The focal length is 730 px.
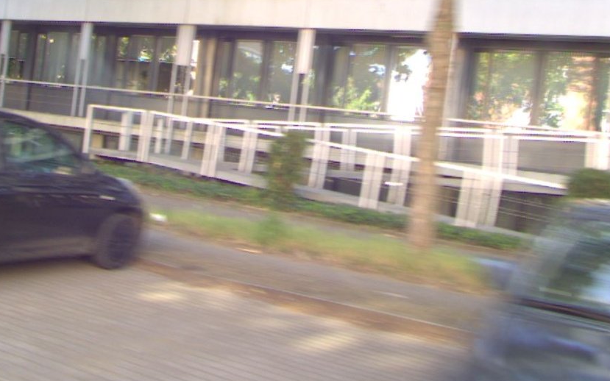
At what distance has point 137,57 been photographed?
23.6 metres

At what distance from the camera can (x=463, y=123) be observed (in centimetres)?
1698

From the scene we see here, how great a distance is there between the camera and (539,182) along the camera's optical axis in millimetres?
14115

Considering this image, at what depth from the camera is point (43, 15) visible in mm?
23000

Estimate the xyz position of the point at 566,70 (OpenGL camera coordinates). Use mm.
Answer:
(6004, 2672, -17214)

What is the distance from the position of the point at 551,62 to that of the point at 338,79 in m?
5.46

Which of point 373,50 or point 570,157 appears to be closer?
point 570,157

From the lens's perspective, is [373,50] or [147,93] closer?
[373,50]

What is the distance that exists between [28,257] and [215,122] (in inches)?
449

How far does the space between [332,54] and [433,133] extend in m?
11.2

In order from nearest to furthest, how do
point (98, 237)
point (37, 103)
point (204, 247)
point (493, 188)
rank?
1. point (98, 237)
2. point (204, 247)
3. point (493, 188)
4. point (37, 103)

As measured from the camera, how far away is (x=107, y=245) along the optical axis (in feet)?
23.5

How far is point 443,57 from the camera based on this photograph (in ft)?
29.4

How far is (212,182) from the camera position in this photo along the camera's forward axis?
15.8 m

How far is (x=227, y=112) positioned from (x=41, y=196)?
1501 cm

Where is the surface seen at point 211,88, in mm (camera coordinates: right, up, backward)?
(-2825, 2931, -21483)

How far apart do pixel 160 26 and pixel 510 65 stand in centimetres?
994

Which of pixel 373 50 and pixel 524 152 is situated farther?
pixel 373 50

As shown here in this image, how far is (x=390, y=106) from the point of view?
19070 mm

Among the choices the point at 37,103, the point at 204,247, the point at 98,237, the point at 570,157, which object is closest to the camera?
the point at 98,237

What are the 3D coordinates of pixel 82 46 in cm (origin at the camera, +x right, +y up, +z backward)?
(-701, 436, -2229)

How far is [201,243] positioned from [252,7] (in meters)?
11.4

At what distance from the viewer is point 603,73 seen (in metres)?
16.8
